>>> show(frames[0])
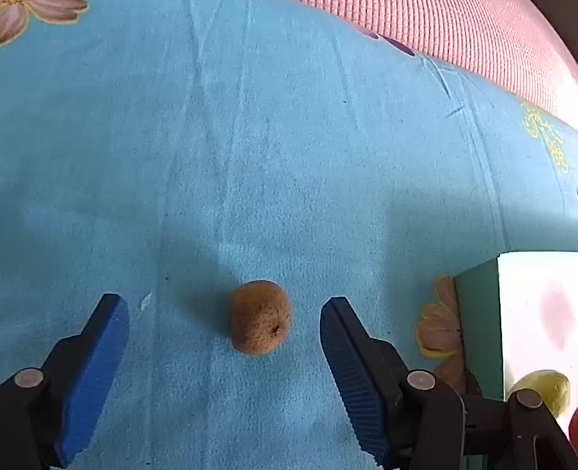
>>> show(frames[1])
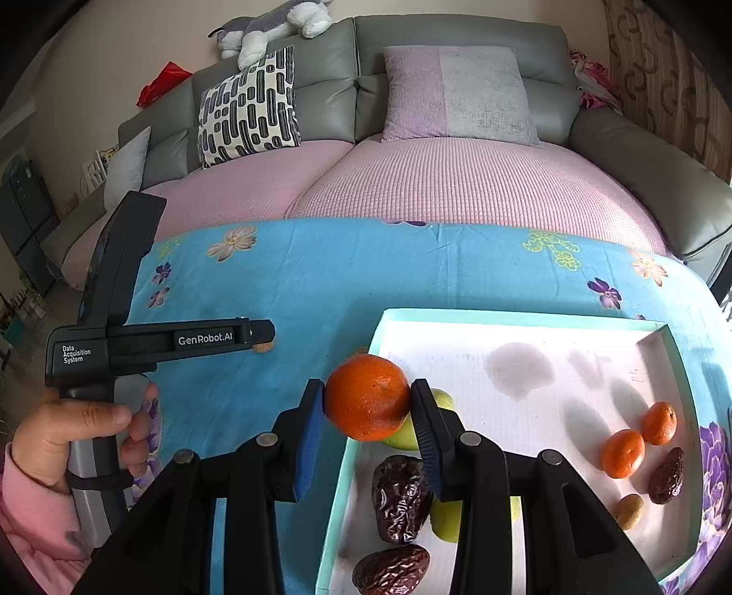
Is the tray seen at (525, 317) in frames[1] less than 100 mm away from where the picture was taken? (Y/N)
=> N.
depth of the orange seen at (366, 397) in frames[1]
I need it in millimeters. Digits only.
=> 111
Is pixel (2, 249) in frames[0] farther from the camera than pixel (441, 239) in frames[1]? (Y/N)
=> N.
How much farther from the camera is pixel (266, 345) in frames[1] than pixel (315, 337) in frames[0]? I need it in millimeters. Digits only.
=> 90
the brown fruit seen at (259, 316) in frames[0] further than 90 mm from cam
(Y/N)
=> Y.
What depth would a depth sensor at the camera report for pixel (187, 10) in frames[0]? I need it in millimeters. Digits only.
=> 190
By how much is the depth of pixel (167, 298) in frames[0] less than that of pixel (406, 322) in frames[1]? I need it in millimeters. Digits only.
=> 84
